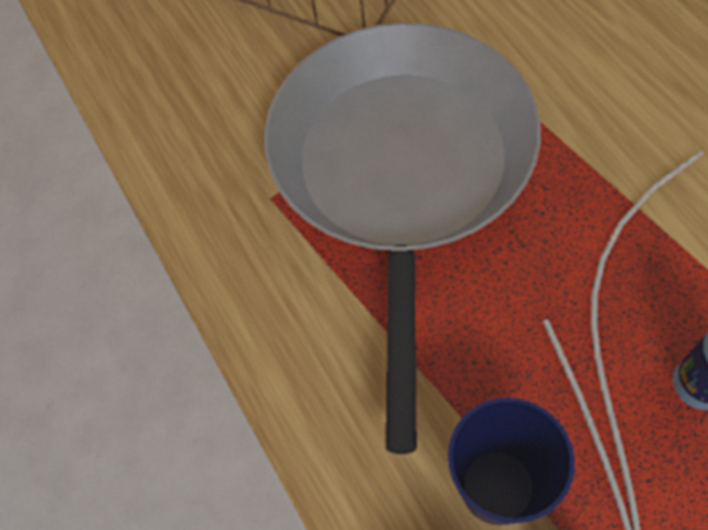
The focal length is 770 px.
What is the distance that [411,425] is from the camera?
53.1 centimetres

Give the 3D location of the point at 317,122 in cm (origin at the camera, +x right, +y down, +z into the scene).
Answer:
(-3.4, -13.5, 73.6)

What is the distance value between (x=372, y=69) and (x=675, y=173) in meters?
0.296

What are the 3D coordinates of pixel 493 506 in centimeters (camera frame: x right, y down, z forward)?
(10.4, 17.9, 56.5)

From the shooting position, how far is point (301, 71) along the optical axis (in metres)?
0.717

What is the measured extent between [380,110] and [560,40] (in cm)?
19.6

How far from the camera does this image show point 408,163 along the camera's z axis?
27.82 inches

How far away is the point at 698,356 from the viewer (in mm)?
542

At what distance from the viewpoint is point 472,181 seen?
0.692 m

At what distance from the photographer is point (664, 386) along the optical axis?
0.598 metres

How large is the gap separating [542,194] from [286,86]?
0.251 metres

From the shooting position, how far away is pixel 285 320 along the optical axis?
0.654 meters

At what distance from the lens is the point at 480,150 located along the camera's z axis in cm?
70.6

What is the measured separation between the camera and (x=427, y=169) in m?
0.702

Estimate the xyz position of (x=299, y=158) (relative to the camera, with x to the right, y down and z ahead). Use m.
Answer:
(-0.050, -0.098, 0.716)
